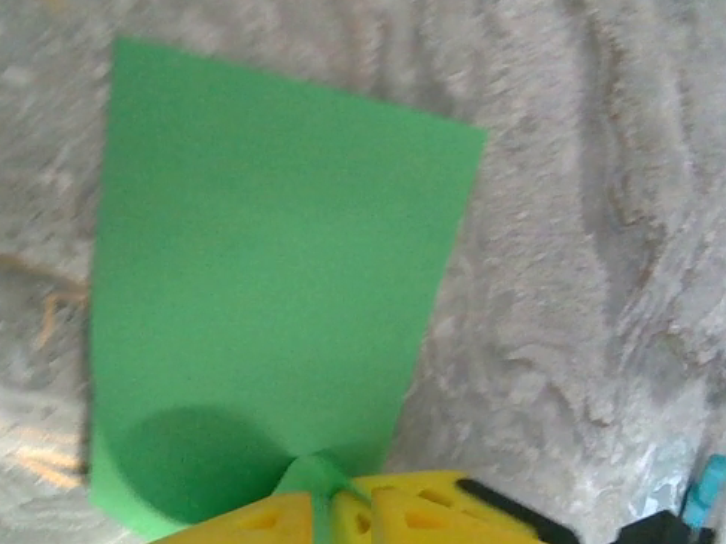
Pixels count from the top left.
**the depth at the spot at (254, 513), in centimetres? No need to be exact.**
It's about 8 centimetres away.

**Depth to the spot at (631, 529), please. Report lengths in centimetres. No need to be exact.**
About 18 centimetres from the camera.

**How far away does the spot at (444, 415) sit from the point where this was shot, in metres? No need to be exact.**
0.21 metres or so.

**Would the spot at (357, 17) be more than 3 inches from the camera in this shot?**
Yes.

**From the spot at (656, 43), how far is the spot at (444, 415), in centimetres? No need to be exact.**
roughly 15 centimetres

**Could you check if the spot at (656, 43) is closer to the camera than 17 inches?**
Yes.

